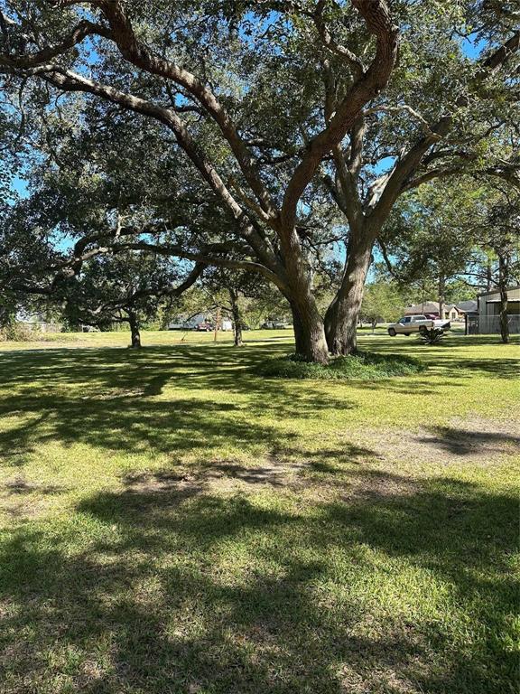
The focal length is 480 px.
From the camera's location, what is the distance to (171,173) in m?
11.7

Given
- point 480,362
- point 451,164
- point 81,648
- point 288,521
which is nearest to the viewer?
point 81,648

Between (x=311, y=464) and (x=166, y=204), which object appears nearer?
(x=311, y=464)

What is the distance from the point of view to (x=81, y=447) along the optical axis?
215 inches

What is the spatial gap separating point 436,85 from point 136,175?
21.9 ft

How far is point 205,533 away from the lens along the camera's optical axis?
3.19 meters

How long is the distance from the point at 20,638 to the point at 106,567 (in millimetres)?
631

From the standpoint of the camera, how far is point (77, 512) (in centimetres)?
359

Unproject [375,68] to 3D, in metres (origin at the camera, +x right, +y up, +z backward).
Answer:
(1.40, 3.38, -5.78)

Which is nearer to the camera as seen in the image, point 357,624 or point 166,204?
point 357,624

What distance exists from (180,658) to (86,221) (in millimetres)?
10934

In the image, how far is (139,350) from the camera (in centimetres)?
2456

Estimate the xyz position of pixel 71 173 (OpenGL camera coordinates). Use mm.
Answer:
(-4371, 4015, -11070)

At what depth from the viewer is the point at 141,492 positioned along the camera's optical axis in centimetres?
403

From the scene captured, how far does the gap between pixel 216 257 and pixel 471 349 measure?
12.7 m

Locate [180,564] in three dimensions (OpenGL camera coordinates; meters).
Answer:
(-0.47, -1.27, -2.80)

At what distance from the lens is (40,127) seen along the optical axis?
11273 millimetres

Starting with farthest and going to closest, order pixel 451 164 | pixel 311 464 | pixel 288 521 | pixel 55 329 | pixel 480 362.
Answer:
pixel 55 329
pixel 480 362
pixel 451 164
pixel 311 464
pixel 288 521

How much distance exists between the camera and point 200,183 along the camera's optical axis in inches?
492

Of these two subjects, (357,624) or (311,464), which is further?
(311,464)

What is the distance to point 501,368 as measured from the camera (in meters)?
12.5

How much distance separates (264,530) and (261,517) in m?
0.23

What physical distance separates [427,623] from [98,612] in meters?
1.61
